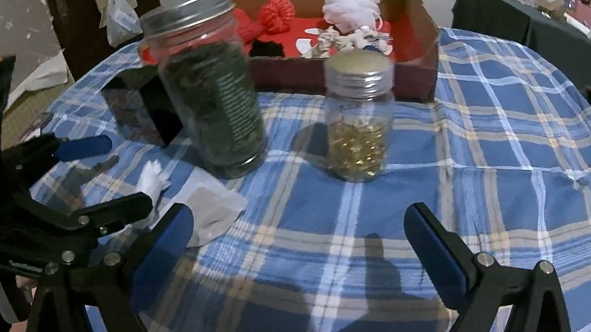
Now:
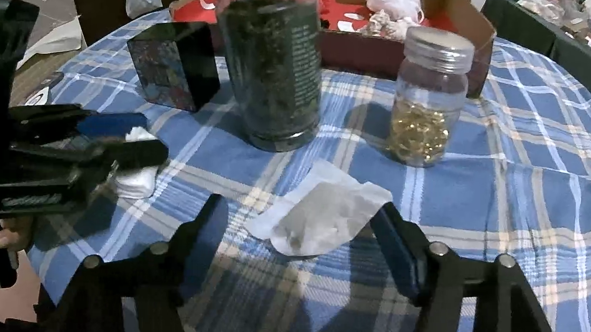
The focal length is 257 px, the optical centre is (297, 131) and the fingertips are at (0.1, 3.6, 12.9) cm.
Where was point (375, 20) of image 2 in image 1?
[323, 39]
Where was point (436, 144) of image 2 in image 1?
[370, 160]
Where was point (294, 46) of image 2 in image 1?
[222, 92]
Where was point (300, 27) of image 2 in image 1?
[224, 76]
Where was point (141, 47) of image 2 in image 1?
[113, 95]
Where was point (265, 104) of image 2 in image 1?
[210, 142]
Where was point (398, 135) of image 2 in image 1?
[334, 155]
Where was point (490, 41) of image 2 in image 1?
[434, 44]
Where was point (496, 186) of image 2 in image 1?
[441, 193]
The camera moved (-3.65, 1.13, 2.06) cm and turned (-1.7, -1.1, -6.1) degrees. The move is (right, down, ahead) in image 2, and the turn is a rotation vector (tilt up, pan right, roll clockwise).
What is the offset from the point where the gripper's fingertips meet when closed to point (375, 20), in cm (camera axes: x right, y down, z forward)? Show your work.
Same point in image 1: (323, 39)
Lens distortion: too large to triangulate
Estimated depth ≈ 24.0 cm
Right of the camera ≈ 8.1 cm
Down from the camera ≈ -11.6 cm
Offset = (right, down, depth) − fingertips = (8.1, -11.6, 24.0) − (0.1, 3.6, 12.9) = (8.0, -15.2, 11.1) cm
If I closed now, would that point be between the fingertips? no
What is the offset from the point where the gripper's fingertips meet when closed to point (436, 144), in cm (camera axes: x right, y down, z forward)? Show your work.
Same point in image 1: (370, 160)
Lens distortion: too large to triangulate
Estimated depth ≈ 13.9 cm
Right of the camera ≈ 8.4 cm
Down from the camera ≈ 0.7 cm
Offset = (right, down, depth) − fingertips = (8.4, 0.7, 13.9) − (0.1, 3.6, 12.9) = (8.3, -2.9, 1.0) cm
If I closed now, would that point be between the fingertips? no
